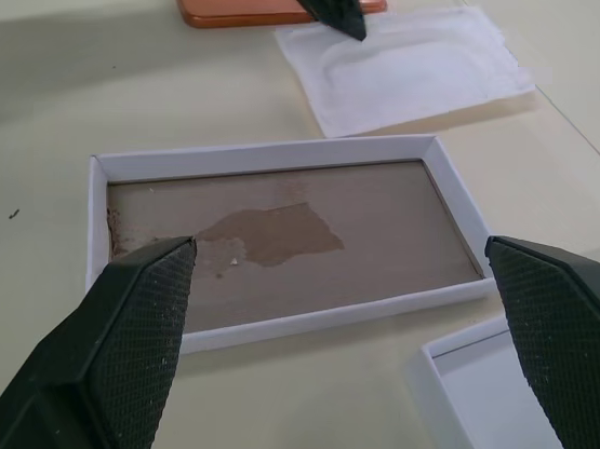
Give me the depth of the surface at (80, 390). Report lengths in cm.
5.5 cm

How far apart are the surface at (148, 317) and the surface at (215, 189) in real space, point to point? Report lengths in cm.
16.0 cm

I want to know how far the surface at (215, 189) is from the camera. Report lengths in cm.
22.8 cm

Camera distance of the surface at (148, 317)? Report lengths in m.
0.073 m

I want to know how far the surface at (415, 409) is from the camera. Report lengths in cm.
17.8 cm

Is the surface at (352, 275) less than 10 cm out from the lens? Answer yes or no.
No

